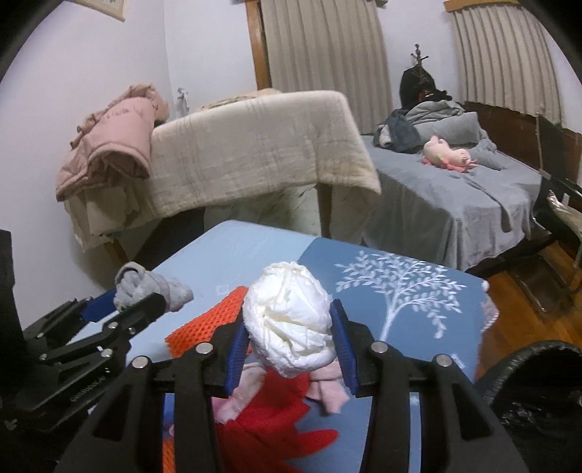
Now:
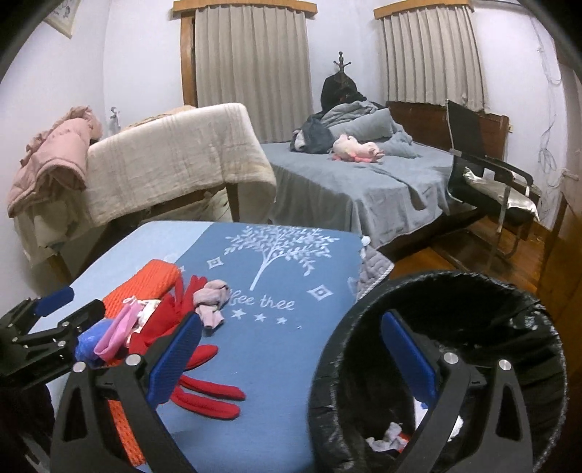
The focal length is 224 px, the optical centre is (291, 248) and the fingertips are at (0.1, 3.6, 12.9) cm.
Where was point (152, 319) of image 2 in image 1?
[257, 398]
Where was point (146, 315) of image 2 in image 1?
[248, 393]
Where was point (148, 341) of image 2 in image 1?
[250, 427]
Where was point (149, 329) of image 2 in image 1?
[252, 411]
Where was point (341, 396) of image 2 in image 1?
out of view
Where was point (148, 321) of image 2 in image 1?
[251, 402]
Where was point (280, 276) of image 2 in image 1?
[408, 335]
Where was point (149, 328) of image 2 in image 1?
[251, 410]
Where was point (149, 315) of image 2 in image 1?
[252, 394]
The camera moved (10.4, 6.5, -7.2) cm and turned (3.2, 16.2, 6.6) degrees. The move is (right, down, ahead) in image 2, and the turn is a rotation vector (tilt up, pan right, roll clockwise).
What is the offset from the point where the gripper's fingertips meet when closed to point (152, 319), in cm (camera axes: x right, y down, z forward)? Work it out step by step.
In image 1: (257, 398)
Lens distortion: too large to triangulate
Depth by eye ≈ 21.4 cm
Right of the camera ≈ -16.0 cm
Down from the camera ≈ 8.2 cm
Offset = (right, down, depth) - fingertips = (-16.0, 8.2, 21.4) - (0.1, 3.6, 12.9) = (-16.1, 4.6, 8.5) cm
Between the fingers? no
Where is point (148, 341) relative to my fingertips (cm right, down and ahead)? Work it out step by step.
In image 1: (250, 427)
Lens distortion: too large to triangulate
Depth by eye ≈ 19.2 cm
Right of the camera ≈ -15.5 cm
Down from the camera ≈ 10.1 cm
Offset = (right, down, depth) - fingertips = (-15.5, 10.1, 19.2) - (0.1, 3.6, 12.9) = (-15.6, 6.5, 6.3) cm
Between the fingers? no
